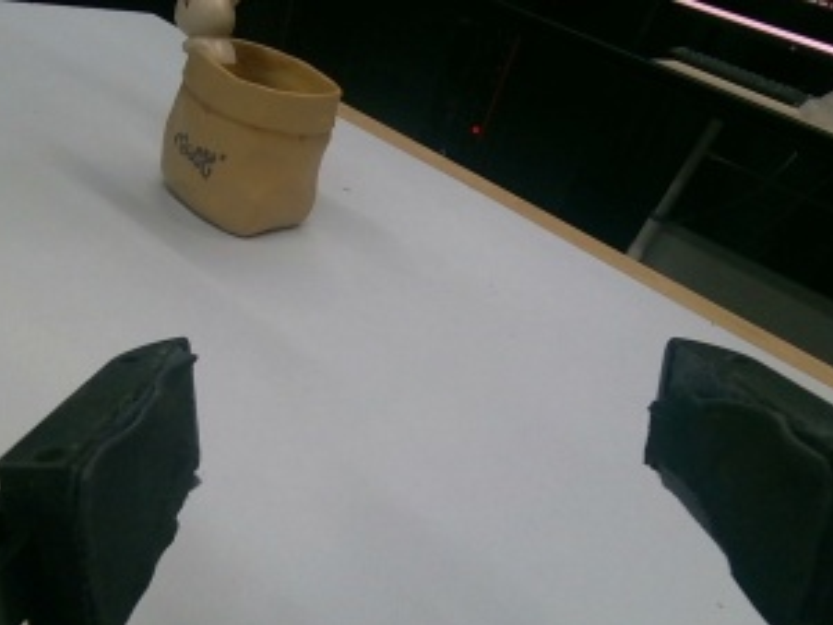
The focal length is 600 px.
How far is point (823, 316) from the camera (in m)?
1.491
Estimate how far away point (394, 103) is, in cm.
176.0
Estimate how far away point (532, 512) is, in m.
0.214
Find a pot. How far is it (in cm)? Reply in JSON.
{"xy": [247, 131], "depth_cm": 27.7}
